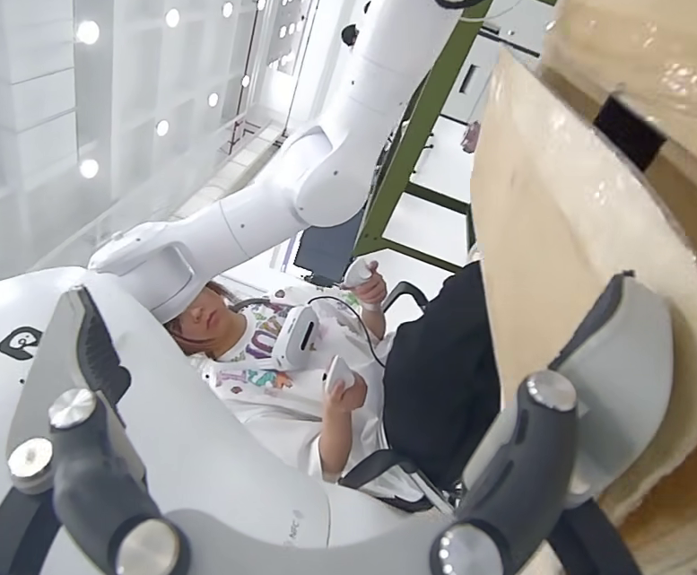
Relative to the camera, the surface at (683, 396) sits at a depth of 0.082 m.
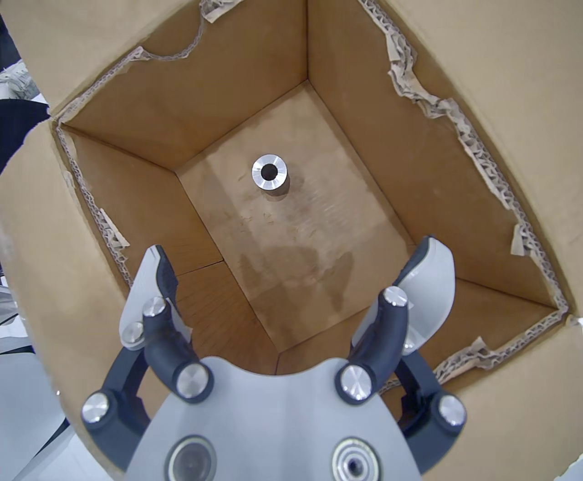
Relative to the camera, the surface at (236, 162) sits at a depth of 0.287 m.
